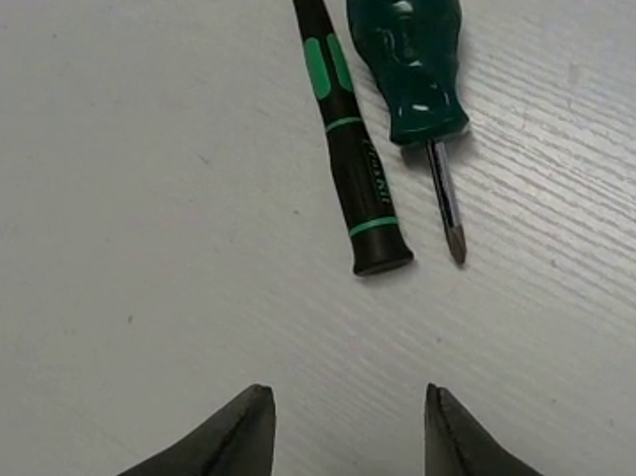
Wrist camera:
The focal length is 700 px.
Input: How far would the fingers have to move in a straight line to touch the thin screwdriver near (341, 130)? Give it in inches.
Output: approx 4.2 inches
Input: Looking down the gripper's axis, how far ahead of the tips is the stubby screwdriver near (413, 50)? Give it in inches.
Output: 4.3 inches forward.
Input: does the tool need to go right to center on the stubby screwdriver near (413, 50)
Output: Yes
